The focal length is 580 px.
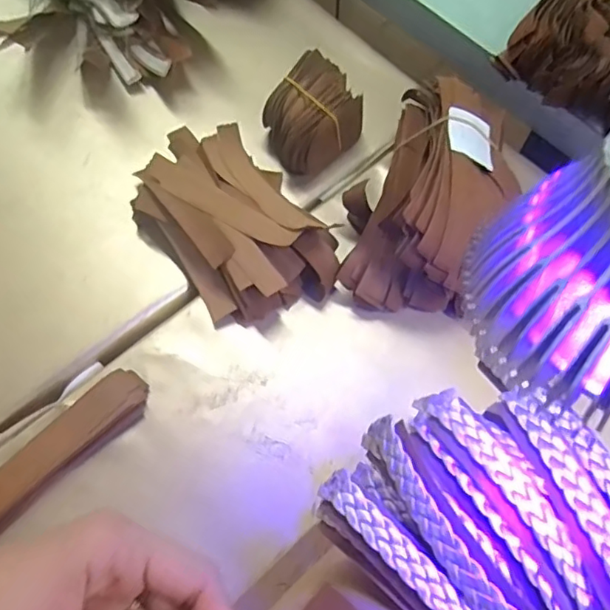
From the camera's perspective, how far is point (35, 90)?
46.7cm

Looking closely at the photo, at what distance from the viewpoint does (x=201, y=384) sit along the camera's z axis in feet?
1.22

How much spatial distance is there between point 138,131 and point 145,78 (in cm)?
4.8

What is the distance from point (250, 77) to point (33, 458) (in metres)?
0.35

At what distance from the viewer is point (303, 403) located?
14.61 inches

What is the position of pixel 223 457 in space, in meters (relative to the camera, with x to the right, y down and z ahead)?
(-0.049, 0.092, 0.353)

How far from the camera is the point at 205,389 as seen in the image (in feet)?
1.21

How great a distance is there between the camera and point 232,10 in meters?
0.52

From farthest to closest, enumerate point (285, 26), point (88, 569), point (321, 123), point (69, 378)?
1. point (285, 26)
2. point (321, 123)
3. point (69, 378)
4. point (88, 569)

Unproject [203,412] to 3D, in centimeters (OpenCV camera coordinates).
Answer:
(-6.3, 6.7, 36.3)

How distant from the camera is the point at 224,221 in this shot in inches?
15.18

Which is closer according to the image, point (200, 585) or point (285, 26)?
point (200, 585)

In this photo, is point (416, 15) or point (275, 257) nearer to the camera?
point (275, 257)

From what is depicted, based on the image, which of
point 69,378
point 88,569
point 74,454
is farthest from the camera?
point 69,378

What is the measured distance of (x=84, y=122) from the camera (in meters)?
0.46

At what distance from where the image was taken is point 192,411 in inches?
14.31

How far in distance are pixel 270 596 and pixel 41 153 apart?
347 mm

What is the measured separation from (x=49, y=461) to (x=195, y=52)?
0.35 meters

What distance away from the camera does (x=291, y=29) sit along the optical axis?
1.739 feet

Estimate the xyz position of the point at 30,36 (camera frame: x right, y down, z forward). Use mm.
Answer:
(-220, -216, 470)

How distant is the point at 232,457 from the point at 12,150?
28.3 centimetres

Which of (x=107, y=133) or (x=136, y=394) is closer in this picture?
(x=136, y=394)

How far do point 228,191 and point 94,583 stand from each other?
0.861 feet
